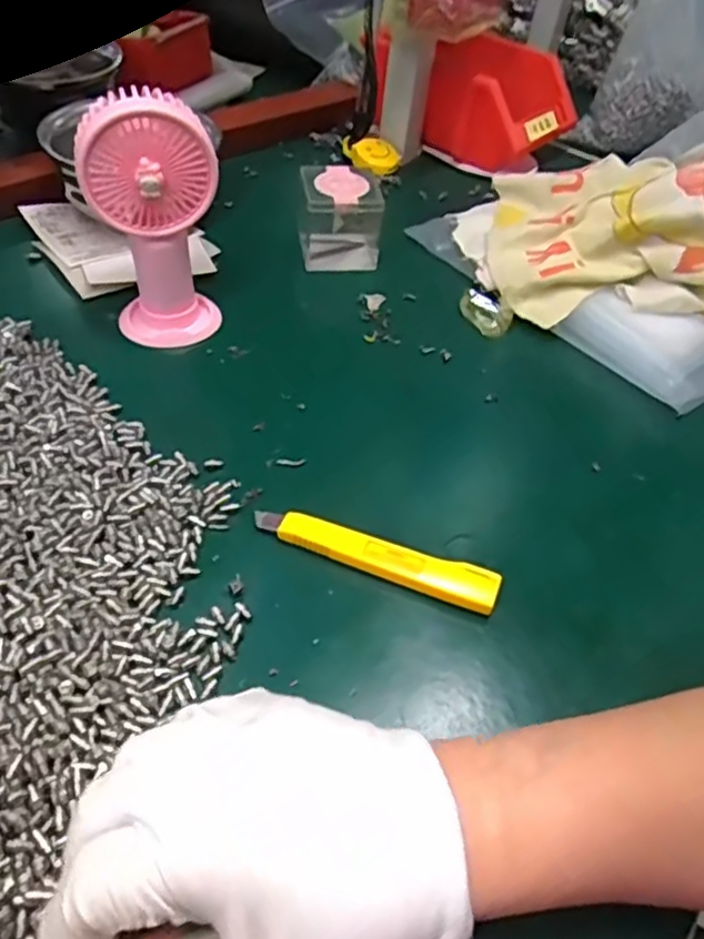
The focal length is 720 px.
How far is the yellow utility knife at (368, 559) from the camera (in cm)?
36.6
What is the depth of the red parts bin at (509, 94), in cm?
68.7
